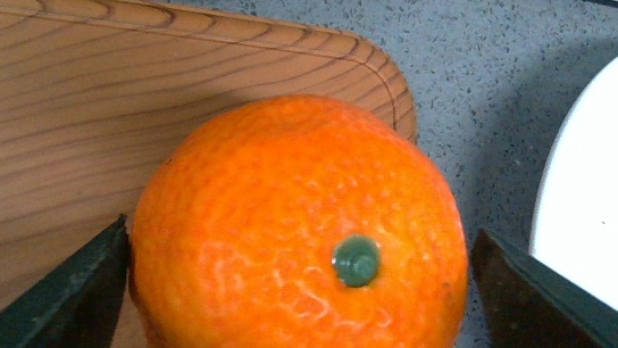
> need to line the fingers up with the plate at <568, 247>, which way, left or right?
right
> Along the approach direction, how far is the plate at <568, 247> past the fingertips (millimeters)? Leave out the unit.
51
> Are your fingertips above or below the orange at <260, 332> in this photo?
above
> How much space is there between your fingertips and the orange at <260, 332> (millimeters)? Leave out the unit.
33
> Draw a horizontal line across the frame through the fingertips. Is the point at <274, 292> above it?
no
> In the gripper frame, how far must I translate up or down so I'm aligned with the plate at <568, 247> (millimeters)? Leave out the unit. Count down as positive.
47
